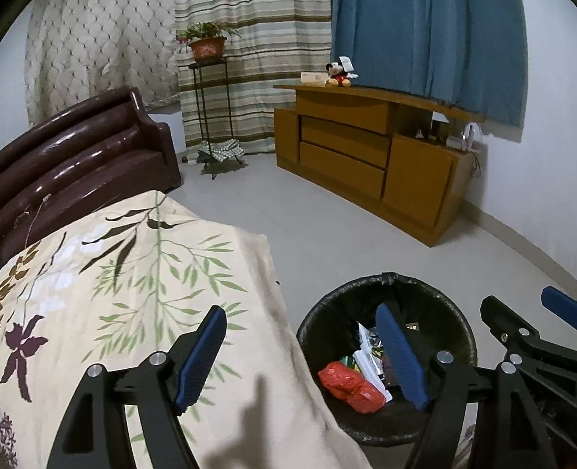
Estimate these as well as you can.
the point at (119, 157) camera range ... 160 cm
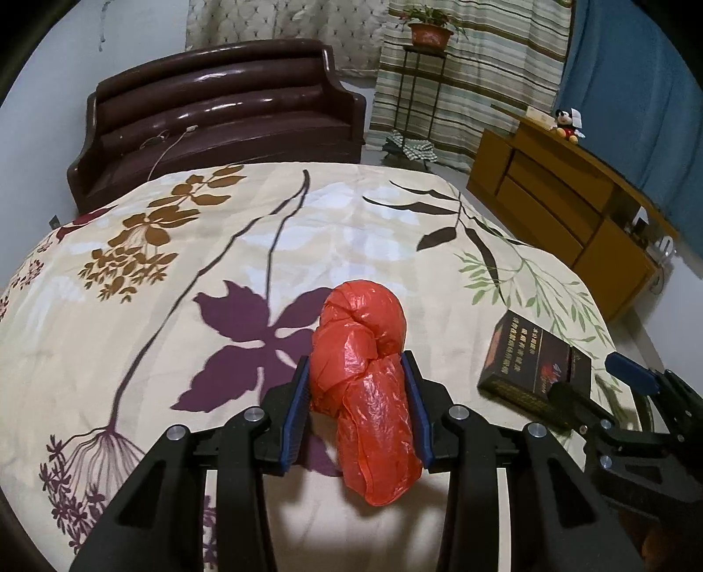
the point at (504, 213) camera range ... 145 cm
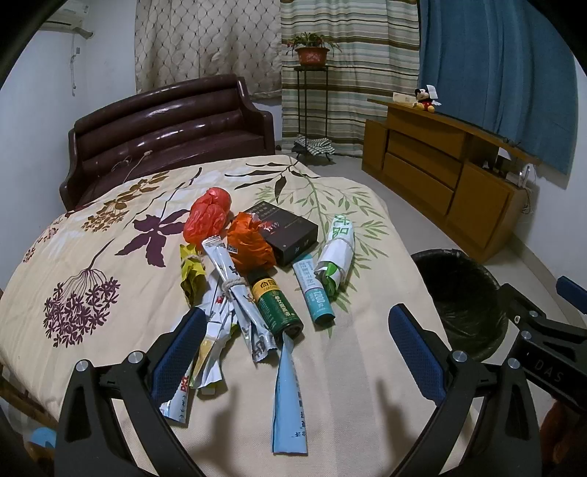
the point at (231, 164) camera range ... 51 cm
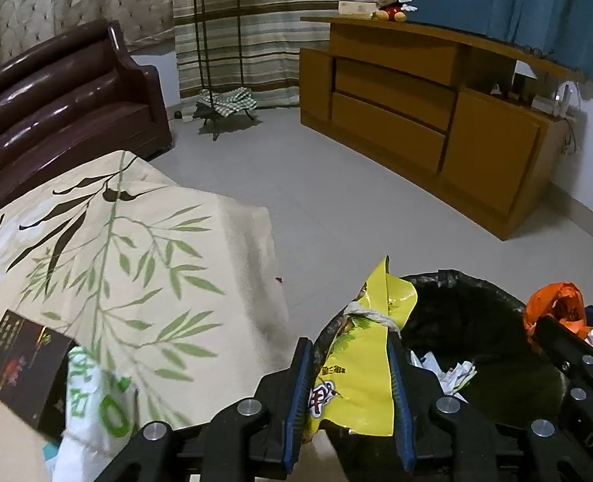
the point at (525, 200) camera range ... 94 cm
